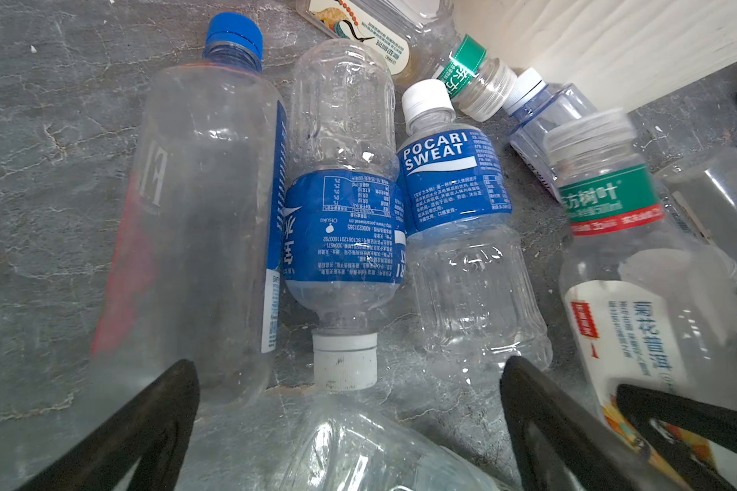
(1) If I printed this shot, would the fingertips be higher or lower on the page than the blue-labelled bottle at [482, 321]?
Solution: Lower
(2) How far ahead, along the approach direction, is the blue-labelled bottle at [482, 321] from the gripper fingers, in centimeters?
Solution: Roughly 4.9 centimeters
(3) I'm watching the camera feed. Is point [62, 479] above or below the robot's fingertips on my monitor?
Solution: Below
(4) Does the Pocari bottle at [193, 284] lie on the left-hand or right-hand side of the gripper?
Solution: Left
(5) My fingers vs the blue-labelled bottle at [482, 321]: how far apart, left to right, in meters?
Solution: Right 0.063 meters
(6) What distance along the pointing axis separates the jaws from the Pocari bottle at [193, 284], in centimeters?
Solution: Roughly 3.2 centimeters
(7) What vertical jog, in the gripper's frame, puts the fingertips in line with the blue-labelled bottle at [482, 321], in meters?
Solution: Down 0.029 meters
